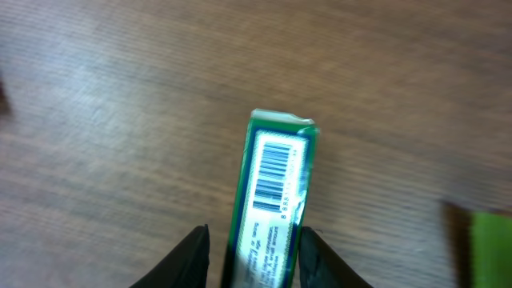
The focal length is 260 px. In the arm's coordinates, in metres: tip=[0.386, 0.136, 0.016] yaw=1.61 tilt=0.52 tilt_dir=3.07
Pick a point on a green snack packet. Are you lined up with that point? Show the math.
Green snack packet: pixel (270, 198)
Spot straight below the gripper: (252, 238)
Error right in the image ≈ 0.006 m
Error up in the image ≈ 0.017 m
Image right, in the arm's axes = (cos(yaw), sin(yaw)) = (cos(1.61), sin(1.61)) = (-0.039, 0.999)
Image up, in the arm's axes = (-sin(yaw), cos(yaw)) = (-0.999, -0.039)
Move = error right * image right + error up * image up = 0.006 * (-0.039, 0.999) + 0.017 * (-0.999, -0.039) = (-0.017, 0.005) m
Goal = tip + move = (0.386, 0.136) + (-0.017, 0.005) = (0.369, 0.141) m
Distance to move = sqrt((-0.017)^2 + 0.005^2) = 0.018 m
Lined up (within 0.02 m)? 0.018 < 0.02, so yes
